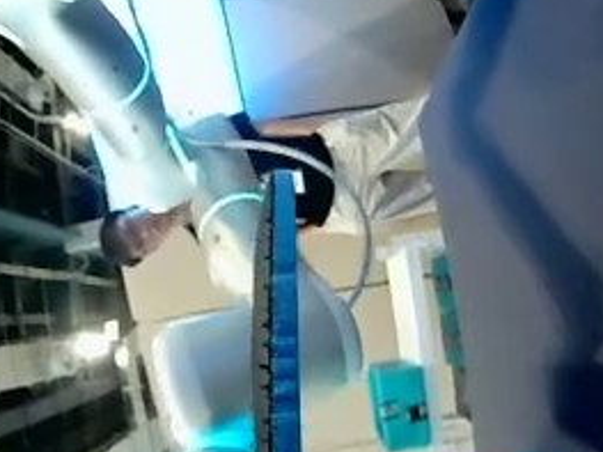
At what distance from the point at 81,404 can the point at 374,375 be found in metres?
5.21

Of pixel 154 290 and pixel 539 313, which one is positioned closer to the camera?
pixel 539 313

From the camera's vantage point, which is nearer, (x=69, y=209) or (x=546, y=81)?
(x=546, y=81)

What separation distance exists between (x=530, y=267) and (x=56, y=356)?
5.90m

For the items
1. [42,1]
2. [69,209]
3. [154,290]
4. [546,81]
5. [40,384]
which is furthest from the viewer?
[69,209]

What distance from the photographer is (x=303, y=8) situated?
2326mm

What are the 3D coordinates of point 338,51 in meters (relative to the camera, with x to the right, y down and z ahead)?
(0.182, -0.873, 2.305)

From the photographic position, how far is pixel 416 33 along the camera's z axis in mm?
2334

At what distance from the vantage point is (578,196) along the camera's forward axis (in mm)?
447

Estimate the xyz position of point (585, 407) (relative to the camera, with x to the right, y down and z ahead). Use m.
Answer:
(0.326, 0.191, 0.453)

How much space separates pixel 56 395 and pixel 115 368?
4.181 feet

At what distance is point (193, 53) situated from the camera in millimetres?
1797

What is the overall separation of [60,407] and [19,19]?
593.8cm

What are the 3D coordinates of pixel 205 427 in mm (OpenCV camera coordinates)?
(-77, 159, 356)

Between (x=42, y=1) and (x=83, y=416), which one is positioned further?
(x=83, y=416)

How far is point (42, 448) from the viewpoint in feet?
15.00

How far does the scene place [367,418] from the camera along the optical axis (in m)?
2.25

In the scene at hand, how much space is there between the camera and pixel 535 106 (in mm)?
511

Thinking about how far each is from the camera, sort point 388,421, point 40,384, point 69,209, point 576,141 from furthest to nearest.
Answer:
1. point 69,209
2. point 40,384
3. point 388,421
4. point 576,141

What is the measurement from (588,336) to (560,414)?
0.13 metres

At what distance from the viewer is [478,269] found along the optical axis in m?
0.79

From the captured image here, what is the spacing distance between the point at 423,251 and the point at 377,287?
1.836 ft

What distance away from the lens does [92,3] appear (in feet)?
1.37
